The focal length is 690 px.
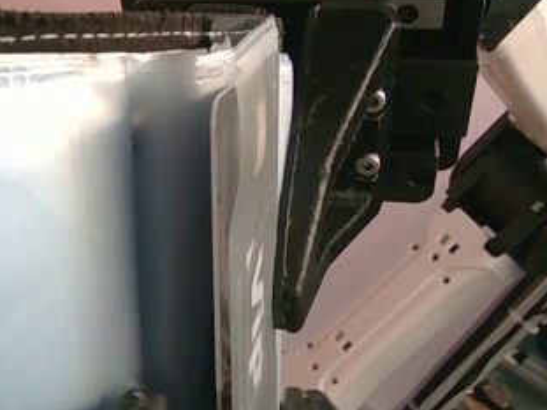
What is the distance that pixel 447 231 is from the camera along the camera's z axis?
50.3cm

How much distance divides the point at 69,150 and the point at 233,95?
24 mm

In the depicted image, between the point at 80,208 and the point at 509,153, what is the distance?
1.455ft

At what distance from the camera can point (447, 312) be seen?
0.505 m

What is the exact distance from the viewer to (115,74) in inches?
3.23

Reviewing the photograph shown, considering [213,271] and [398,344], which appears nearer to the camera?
[213,271]

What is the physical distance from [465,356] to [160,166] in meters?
0.824

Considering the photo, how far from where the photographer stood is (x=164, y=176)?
0.290 ft

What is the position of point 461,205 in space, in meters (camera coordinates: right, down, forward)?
(0.133, 0.000, 0.501)

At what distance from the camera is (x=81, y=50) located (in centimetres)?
7.7

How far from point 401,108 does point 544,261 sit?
325mm

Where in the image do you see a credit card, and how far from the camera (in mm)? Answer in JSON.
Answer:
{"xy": [250, 292], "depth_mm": 107}

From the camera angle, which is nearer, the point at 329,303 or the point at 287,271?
the point at 287,271

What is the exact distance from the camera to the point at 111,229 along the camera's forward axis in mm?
85

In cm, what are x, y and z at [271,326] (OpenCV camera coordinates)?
(-0.1, 2.3, 13.3)

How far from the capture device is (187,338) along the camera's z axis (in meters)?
0.094

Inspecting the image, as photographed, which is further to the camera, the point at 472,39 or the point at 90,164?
the point at 472,39

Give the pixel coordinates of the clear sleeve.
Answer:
(175, 292)

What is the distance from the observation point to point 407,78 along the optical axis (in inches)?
7.50
